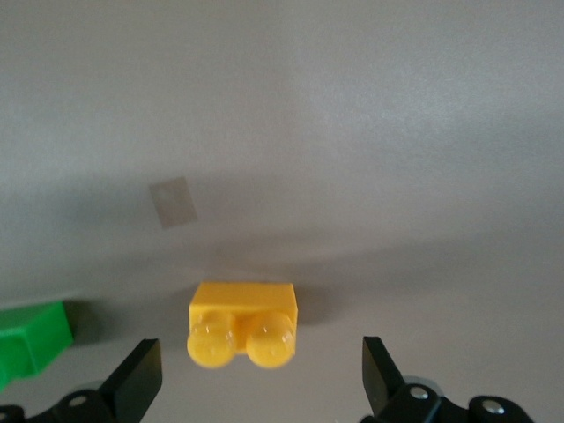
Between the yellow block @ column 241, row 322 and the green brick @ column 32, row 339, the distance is 121 mm.
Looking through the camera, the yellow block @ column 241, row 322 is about 201 mm away.
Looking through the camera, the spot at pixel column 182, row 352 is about 240 mm away.
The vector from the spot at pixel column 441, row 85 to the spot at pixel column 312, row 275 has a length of 151 mm.
